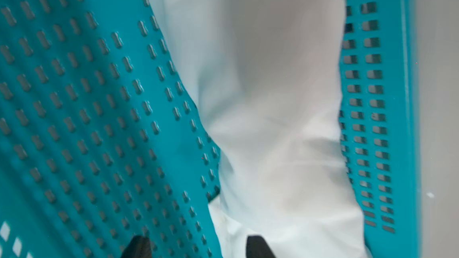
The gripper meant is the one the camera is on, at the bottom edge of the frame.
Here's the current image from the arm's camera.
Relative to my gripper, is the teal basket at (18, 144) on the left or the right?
Left
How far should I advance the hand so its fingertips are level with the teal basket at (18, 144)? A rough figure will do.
5 centimetres
